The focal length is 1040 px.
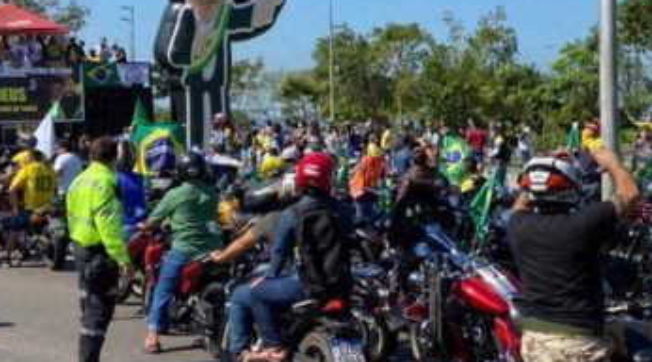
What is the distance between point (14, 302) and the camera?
11.3 metres

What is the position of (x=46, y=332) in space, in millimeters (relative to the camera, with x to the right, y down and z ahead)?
(-2456, 1346, 9662)

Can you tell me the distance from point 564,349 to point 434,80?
138 feet

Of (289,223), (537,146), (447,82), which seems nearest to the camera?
(289,223)

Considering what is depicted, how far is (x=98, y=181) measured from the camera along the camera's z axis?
790 centimetres

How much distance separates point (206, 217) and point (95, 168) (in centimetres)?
104

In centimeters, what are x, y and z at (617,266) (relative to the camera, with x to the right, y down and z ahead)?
(238, 70, 830)

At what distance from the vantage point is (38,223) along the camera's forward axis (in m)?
14.0

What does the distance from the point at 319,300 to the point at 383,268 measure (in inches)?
70.9

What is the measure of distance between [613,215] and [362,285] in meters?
3.58

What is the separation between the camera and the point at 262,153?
79.1ft

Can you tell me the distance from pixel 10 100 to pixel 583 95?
75.9 feet

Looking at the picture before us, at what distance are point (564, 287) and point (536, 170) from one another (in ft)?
1.72

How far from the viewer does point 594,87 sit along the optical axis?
42177 mm

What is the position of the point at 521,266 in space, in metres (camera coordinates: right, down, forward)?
(0.86, 0.38, 4.52)

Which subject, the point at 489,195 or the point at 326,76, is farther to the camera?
the point at 326,76

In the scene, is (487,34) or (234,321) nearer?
(234,321)

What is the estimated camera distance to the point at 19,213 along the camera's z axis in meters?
14.3

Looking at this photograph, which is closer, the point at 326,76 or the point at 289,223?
the point at 289,223

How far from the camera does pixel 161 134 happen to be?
17.3m

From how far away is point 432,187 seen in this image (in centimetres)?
986

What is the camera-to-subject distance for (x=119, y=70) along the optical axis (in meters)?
29.7

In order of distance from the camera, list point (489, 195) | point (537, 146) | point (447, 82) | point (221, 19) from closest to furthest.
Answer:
point (489, 195) → point (221, 19) → point (537, 146) → point (447, 82)
